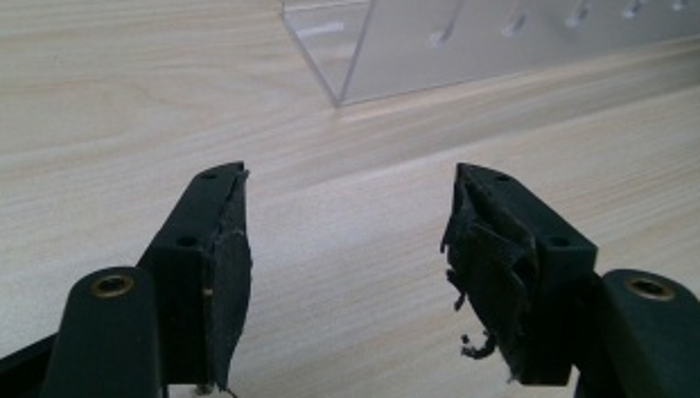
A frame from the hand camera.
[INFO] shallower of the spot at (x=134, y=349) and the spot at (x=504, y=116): The spot at (x=134, y=349)
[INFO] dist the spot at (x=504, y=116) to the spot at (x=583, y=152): 1.5 inches
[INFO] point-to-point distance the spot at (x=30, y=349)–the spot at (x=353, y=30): 8.1 inches
